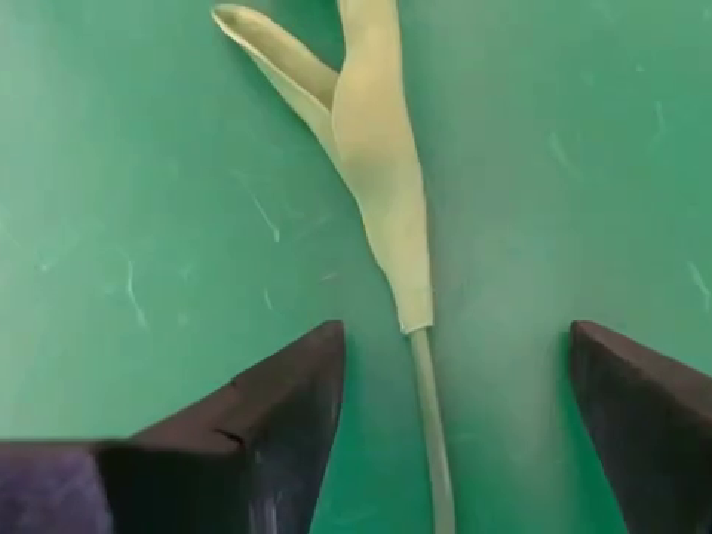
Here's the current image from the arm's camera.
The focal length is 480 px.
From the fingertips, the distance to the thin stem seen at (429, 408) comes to 16 millimeters.
